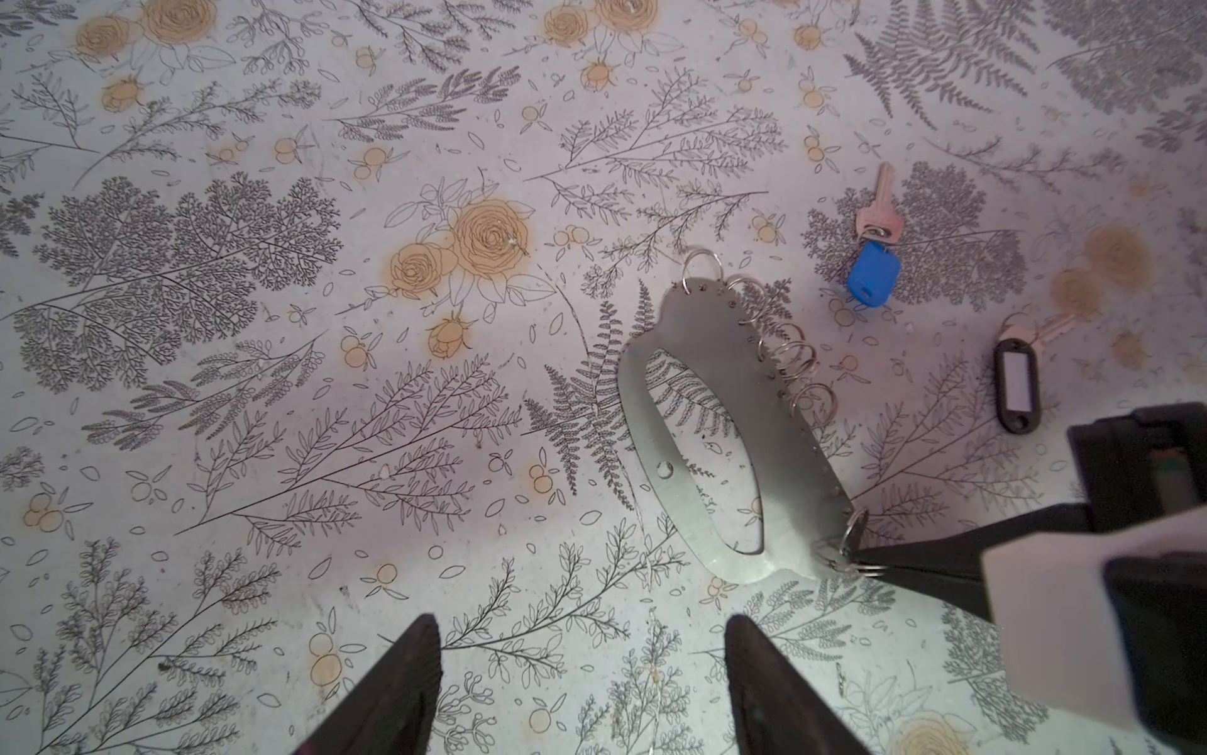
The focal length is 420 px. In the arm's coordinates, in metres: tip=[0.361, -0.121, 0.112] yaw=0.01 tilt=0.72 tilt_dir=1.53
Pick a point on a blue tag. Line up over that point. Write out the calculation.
Blue tag: at (877, 265)
Going straight down, the gripper lands at: (571, 574)
Offset right in the image ≈ 0.165 m
Offset up in the image ≈ 0.145 m
Image right, in the arm's axes = (cos(yaw), sin(yaw)) = (cos(0.01), sin(0.01)) = (1.000, 0.010)
Image up, in the arm's axes = (-sin(yaw), cos(yaw)) = (-0.010, 1.000)
Move = offset right · image right + offset up · image up = 0.165 · (1.000, 0.010) + 0.145 · (-0.010, 1.000) = (0.164, 0.147) m
Target = tip + move = (0.361, -0.121) + (0.164, 0.147) = (0.525, 0.026) m
Distance to move = √(0.164² + 0.147²) = 0.220 m
Already lined up (within 0.02 m)? 0.220 ≥ 0.02, so no
